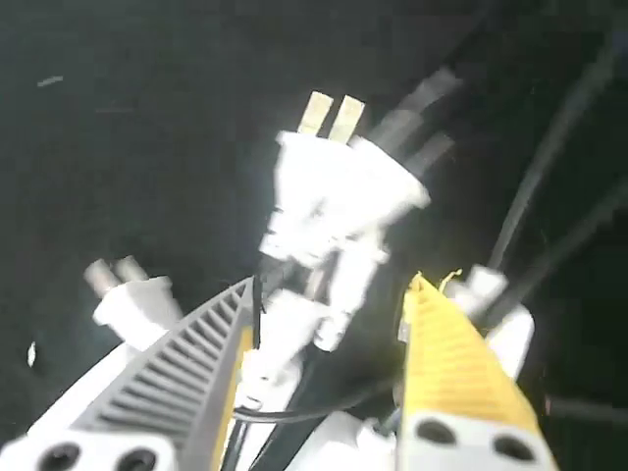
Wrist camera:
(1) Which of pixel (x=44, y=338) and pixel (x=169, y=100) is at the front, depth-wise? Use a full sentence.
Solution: For pixel (x=44, y=338) versus pixel (x=169, y=100), closer to the camera is pixel (x=169, y=100).
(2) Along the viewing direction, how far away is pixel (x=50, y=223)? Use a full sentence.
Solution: Relative to the camera, pixel (x=50, y=223) sits at a depth of 158 mm.
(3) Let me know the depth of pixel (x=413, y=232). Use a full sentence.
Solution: The image puts pixel (x=413, y=232) at a depth of 142 mm.
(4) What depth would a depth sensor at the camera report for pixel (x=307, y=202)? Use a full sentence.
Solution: The z-distance from the camera to pixel (x=307, y=202) is 131 mm.
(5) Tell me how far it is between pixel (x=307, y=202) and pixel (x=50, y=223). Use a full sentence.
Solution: The direct distance between pixel (x=307, y=202) and pixel (x=50, y=223) works out to 94 mm.
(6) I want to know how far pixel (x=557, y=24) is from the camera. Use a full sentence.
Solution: The camera is separated from pixel (x=557, y=24) by 129 mm.
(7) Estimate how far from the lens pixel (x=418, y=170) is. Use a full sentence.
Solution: Pixel (x=418, y=170) appears at a camera distance of 137 mm.
